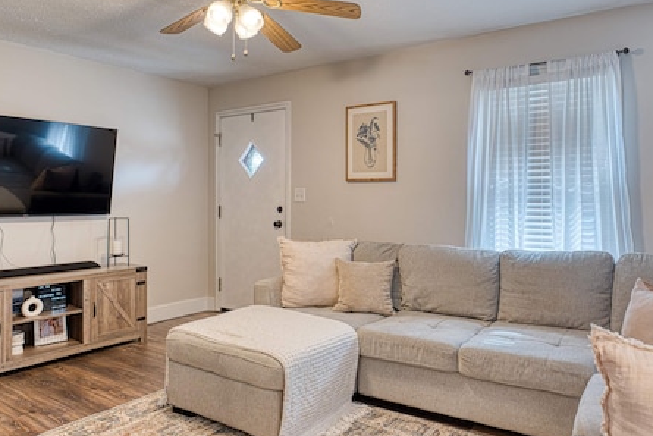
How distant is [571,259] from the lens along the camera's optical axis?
2.59 m

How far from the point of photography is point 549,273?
260cm

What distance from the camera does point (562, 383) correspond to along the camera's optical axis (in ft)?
6.67

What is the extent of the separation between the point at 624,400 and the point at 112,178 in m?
4.19

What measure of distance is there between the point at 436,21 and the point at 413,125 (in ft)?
2.74

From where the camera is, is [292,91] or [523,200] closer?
[523,200]

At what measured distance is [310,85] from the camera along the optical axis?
418 centimetres

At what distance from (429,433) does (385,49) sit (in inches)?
110

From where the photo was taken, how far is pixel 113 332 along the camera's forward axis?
391 cm

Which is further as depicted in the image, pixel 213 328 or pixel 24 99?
pixel 24 99

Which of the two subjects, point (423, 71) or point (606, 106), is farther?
point (423, 71)

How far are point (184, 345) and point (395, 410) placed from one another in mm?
1250

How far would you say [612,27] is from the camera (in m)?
2.65

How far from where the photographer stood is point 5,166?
3.59m

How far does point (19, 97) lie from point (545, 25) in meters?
3.95

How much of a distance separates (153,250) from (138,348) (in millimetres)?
1036

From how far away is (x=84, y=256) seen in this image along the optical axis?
4196mm

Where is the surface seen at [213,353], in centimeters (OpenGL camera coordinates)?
(-57, -69, -246)

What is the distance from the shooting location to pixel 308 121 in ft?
13.8

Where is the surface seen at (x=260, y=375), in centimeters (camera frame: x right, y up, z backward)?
(-31, -75, -227)

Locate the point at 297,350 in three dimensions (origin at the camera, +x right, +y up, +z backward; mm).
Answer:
(-134, -650, -2303)

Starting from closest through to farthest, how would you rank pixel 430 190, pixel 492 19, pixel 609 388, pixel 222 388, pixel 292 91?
1. pixel 609 388
2. pixel 222 388
3. pixel 492 19
4. pixel 430 190
5. pixel 292 91

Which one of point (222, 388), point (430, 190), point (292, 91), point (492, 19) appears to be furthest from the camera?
point (292, 91)
